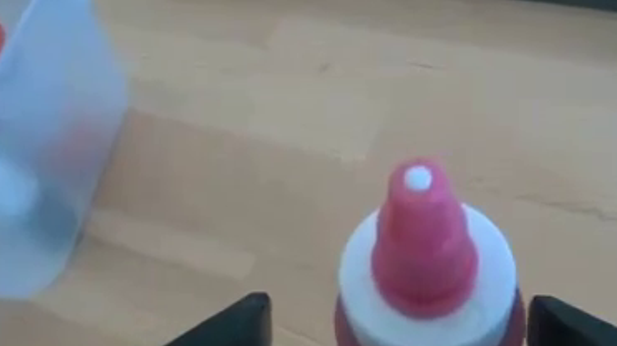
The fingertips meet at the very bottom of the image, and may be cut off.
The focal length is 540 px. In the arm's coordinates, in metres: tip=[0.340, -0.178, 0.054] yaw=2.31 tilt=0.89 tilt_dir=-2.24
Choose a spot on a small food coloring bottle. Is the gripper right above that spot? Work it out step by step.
Small food coloring bottle: at (427, 313)
Spot straight below the gripper: (403, 327)
Gap right in the image ≈ 0.007 m
Gap up in the image ≈ -0.009 m, after correcting for the viewing angle (in raw pixels, the point is above the landing spot)
Image right, in the arm's axes = (cos(yaw), sin(yaw)) = (cos(2.31), sin(2.31)) = (-0.674, 0.739)
Image up, in the arm's axes = (-sin(yaw), cos(yaw)) = (-0.739, -0.674)
Move = gap right * image right + gap up * image up = 0.007 * (-0.674, 0.739) + (-0.009) * (-0.739, -0.674) = (0.002, 0.011) m
Target = tip + move = (0.340, -0.178) + (0.002, 0.011) = (0.342, -0.167) m
Length of the move = sqrt(0.002^2 + 0.011^2) = 0.011 m
Lined up (within 0.02 m)? 0.011 < 0.02, so yes
